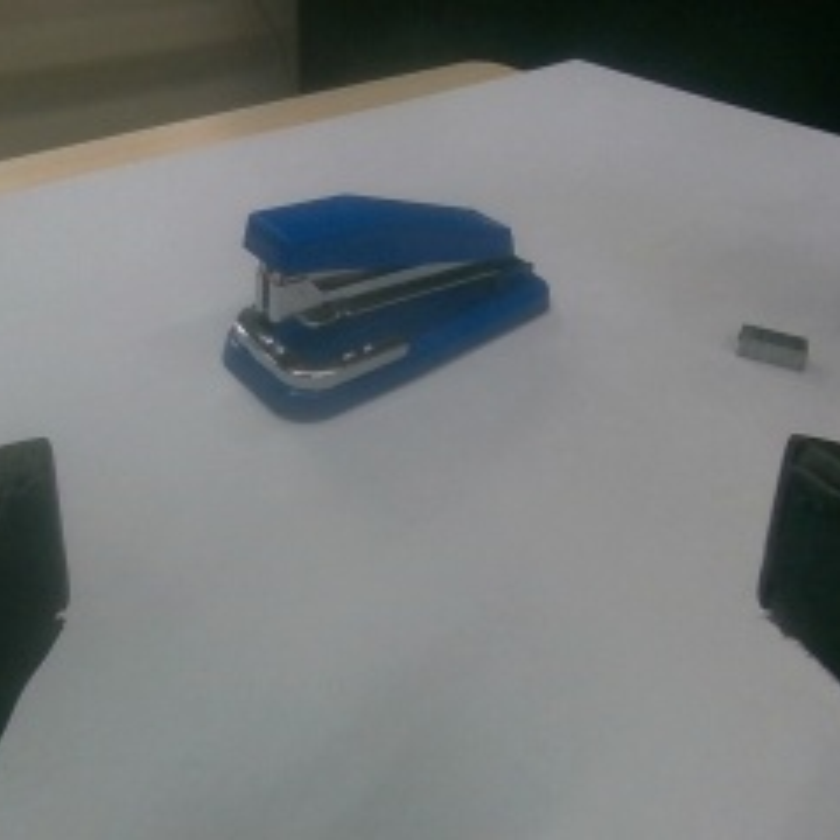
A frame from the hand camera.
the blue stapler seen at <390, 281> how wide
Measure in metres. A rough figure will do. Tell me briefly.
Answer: The width of the blue stapler seen at <390, 281> is 0.07 m.
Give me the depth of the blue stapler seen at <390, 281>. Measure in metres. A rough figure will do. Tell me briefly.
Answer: From the viewpoint of this photo, the blue stapler seen at <390, 281> is 0.28 m away.
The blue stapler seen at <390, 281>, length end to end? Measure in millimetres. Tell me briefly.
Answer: End to end, the blue stapler seen at <390, 281> spans about 113 mm.
